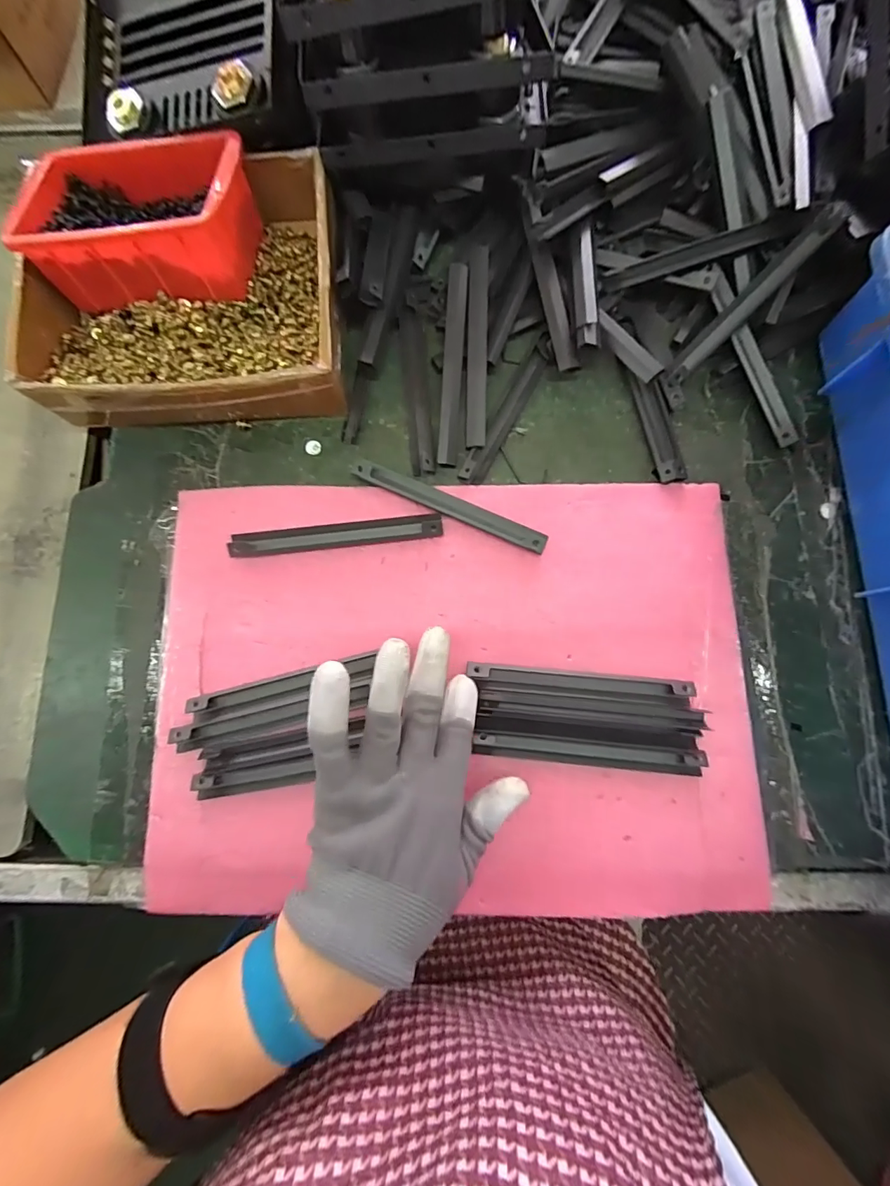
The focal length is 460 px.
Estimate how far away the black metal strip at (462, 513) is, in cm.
32.5
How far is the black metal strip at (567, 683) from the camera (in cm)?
30.4
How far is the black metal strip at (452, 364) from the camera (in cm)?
33.6
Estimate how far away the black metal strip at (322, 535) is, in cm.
32.3
